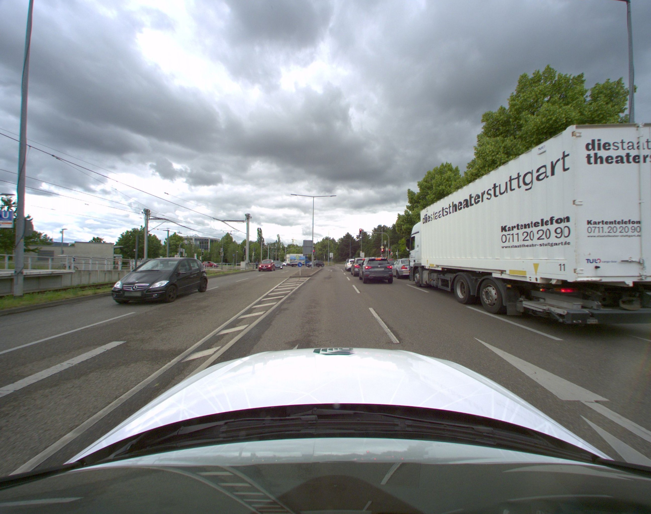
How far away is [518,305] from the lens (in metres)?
5.73

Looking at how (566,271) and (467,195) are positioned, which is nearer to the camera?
(566,271)

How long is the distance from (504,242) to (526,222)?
76cm

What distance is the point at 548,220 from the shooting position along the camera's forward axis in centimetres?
454

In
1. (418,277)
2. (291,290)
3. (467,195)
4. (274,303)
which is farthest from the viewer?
(418,277)

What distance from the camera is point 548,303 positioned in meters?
4.90

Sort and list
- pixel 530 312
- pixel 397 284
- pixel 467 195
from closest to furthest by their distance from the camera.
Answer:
pixel 530 312
pixel 467 195
pixel 397 284

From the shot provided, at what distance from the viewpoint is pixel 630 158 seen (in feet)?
13.4

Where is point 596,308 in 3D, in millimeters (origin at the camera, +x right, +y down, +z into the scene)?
(4813, 939, 4407)

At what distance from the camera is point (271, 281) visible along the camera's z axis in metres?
16.3

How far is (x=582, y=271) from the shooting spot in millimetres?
4112

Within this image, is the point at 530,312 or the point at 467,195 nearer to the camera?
the point at 530,312

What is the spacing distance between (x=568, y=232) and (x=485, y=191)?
259 centimetres

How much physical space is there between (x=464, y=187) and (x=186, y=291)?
35.4 ft

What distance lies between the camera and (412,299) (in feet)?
28.3

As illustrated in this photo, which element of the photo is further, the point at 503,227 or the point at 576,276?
the point at 503,227

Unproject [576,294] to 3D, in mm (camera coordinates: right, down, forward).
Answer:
(4951, 765, 4901)

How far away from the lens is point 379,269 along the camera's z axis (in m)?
13.7

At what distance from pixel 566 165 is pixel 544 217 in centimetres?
94

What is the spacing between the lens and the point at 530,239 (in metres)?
5.00

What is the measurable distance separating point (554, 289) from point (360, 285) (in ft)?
29.4

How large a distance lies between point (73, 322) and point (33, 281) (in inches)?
491

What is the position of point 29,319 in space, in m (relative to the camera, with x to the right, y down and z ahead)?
(-7.93, 1.65, 6.41)
